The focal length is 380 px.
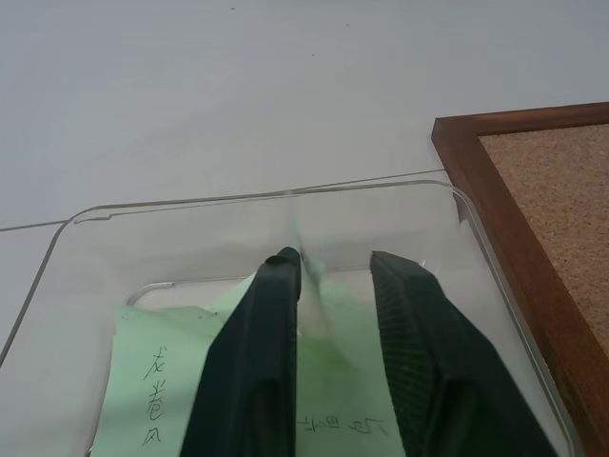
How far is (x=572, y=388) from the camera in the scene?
13.0 centimetres

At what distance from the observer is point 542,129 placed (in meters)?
0.221

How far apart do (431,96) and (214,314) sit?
0.669 ft

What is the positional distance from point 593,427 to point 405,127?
0.577ft

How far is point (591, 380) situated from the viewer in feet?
0.429

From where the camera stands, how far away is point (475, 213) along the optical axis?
18.8 cm

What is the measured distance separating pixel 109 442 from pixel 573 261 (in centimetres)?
20.1

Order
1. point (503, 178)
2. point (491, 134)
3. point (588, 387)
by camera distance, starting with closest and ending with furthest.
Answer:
1. point (588, 387)
2. point (503, 178)
3. point (491, 134)

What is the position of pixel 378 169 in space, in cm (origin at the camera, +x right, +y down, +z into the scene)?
(4.2, -3.5, 21.4)

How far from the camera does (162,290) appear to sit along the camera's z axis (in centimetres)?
17.4

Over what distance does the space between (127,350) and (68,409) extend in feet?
0.105

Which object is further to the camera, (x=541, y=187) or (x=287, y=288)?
(x=541, y=187)

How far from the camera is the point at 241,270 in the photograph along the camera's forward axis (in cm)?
17.8

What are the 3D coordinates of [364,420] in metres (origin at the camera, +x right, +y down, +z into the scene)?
(0.015, 0.049, 0.097)

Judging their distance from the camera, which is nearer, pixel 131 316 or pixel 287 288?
pixel 287 288

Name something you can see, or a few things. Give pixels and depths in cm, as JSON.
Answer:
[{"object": "green note", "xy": [157, 380], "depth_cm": 14.0}]

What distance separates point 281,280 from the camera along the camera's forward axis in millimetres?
77

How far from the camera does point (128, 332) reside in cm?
14.9
